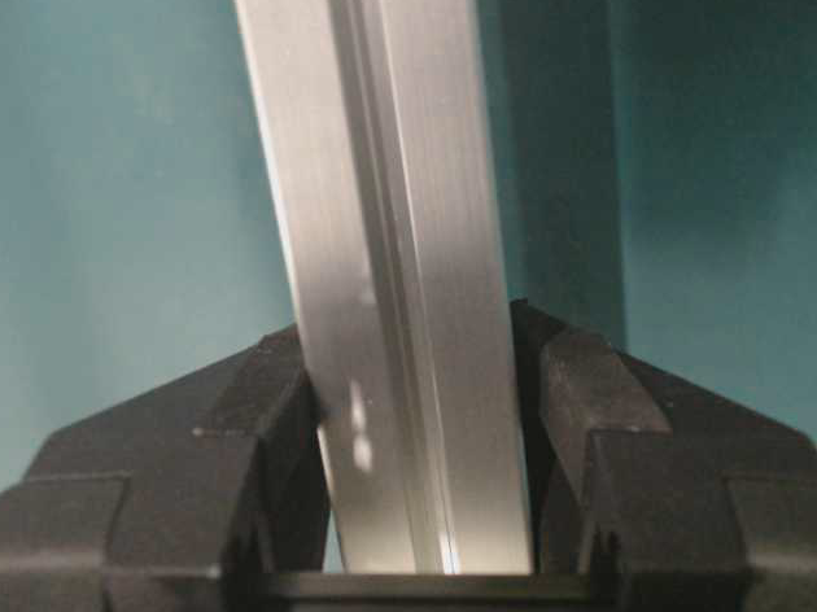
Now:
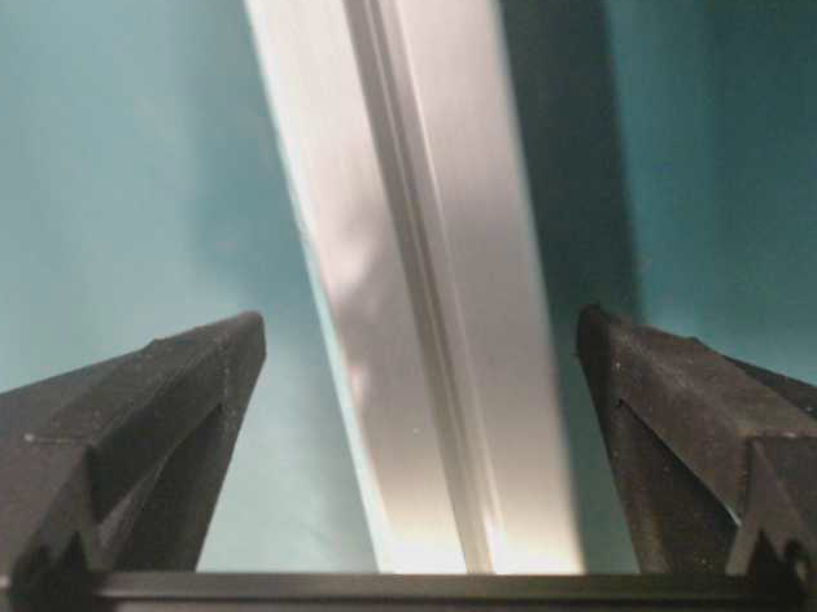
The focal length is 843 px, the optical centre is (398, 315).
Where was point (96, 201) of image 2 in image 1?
[78, 146]
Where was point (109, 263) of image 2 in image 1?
[87, 206]
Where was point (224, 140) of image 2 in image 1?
[204, 96]
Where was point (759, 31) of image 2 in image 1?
[697, 26]
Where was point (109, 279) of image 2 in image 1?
[87, 221]
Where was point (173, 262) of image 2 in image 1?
[149, 208]
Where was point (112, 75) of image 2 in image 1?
[99, 27]
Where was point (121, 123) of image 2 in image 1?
[105, 74]
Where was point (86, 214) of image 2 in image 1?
[67, 158]
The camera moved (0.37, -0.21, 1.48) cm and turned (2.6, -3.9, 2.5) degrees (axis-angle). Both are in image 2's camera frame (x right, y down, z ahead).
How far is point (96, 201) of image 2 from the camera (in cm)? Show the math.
In image 1: (78, 146)
Lens distortion: small
Corrected for the turn = (78, 146) rotated by (-2.6, 3.9, -2.5) degrees = (138, 201)
Shift in x = 138 - 96 = 42 px
Pixels from centre = 138 - 398 = -260 px
Depth = (focal length · move right - pixels from centre · move ahead) / shift = (843 · 0.37 - (-260) · 1.48) / 42 = (311.91 - (-384.8)) / 42 = 696.71 / 42 = 16.6 cm
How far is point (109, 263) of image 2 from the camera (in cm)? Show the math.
In image 1: (87, 206)
Lens distortion: small
Corrected for the turn = (87, 206) rotated by (-2.6, 3.9, -2.5) degrees = (148, 259)
Shift in x = 148 - 109 = 39 px
Pixels from centre = 148 - 398 = -250 px
Depth = (focal length · move right - pixels from centre · move ahead) / shift = (843 · 0.37 - (-250) · 1.48) / 39 = (311.91 - (-370)) / 39 = 681.91 / 39 = 17.5 cm
